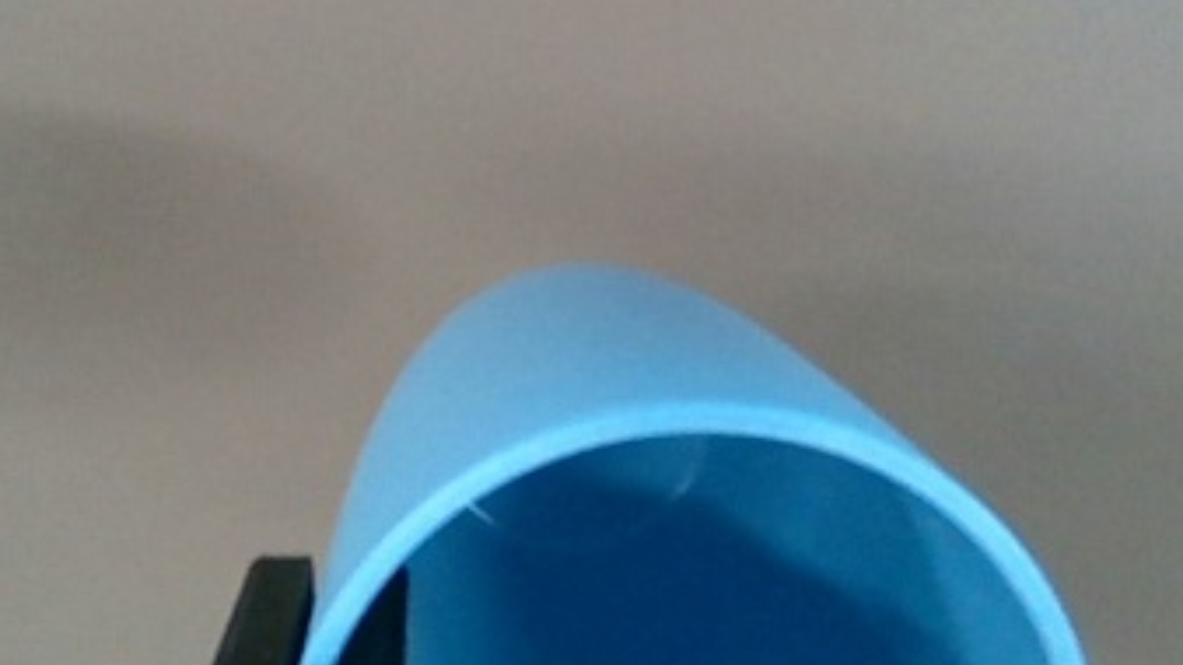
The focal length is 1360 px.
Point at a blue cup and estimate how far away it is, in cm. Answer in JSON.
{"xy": [663, 533], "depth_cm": 22.8}
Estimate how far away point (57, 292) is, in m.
0.38
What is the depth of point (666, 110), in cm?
36.3
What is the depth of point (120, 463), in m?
0.40
